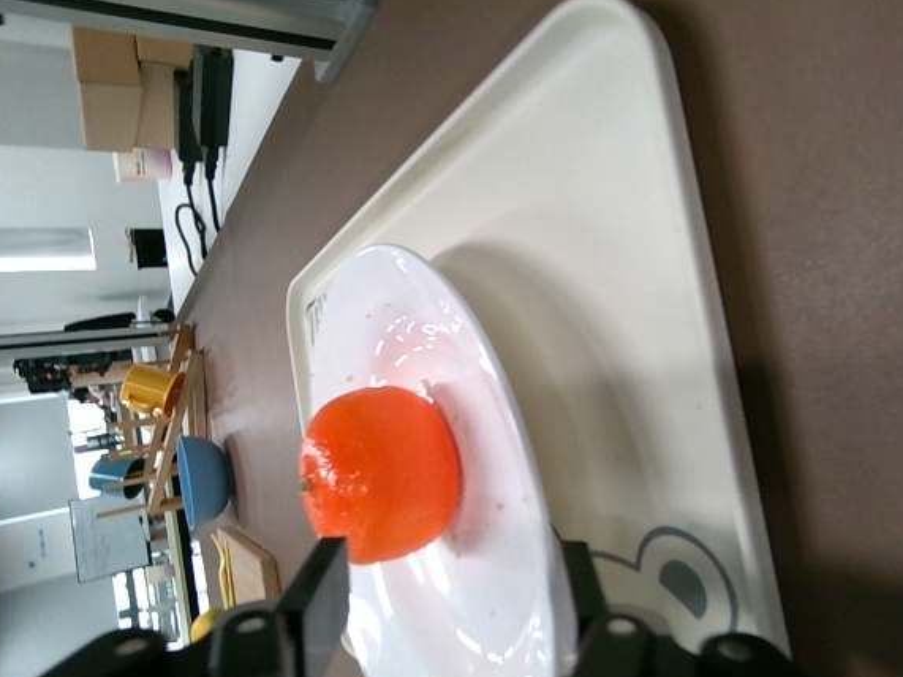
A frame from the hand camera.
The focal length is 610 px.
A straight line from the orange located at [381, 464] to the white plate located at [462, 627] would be 8.7 cm long.
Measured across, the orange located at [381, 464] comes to 6.3 cm.
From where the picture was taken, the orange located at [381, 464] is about 23.4 cm away.
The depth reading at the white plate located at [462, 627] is 26.4 cm.
